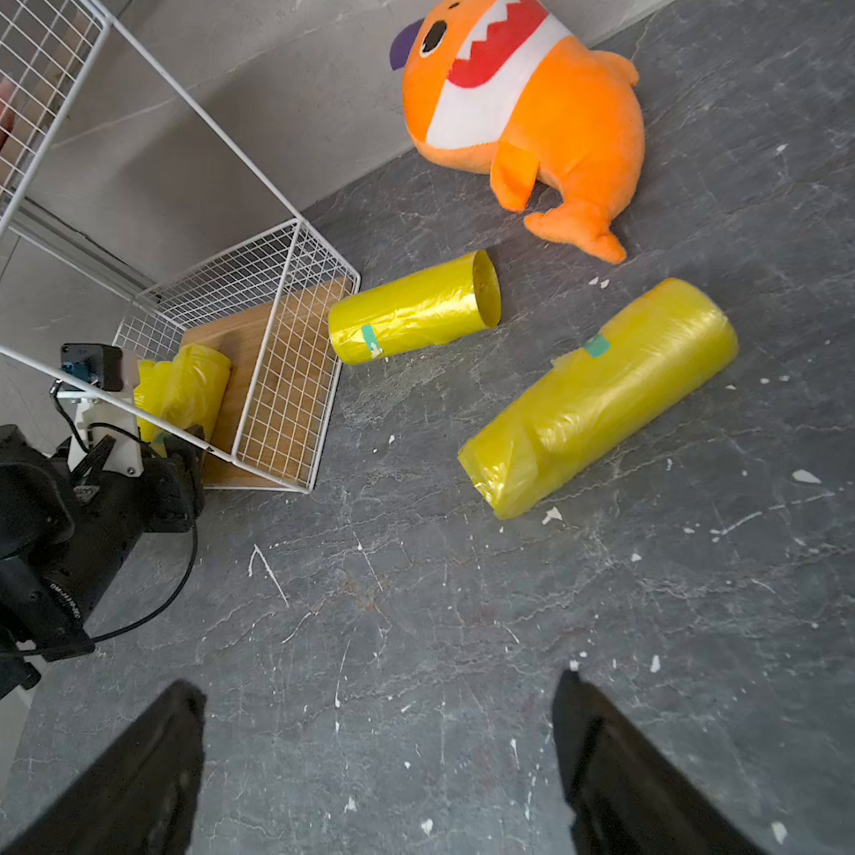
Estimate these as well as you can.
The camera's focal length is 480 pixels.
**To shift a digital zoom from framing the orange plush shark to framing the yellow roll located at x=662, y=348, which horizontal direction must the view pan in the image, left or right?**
right

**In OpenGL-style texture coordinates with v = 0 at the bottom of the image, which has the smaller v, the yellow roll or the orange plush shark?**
the yellow roll

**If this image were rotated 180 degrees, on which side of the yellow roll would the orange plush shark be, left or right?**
right

